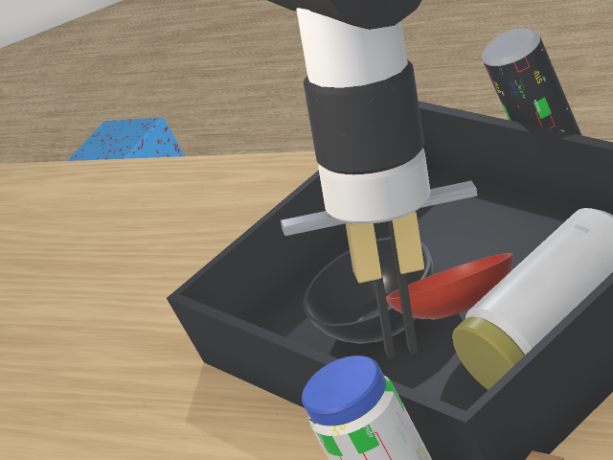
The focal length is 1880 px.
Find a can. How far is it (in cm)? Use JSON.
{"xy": [528, 81], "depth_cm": 159.4}
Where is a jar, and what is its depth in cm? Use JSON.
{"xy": [535, 296], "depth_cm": 139.4}
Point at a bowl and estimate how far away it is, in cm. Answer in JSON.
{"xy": [454, 291], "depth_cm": 141.9}
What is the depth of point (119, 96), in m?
4.420
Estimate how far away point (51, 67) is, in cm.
474.8
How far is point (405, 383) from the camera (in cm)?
150.1
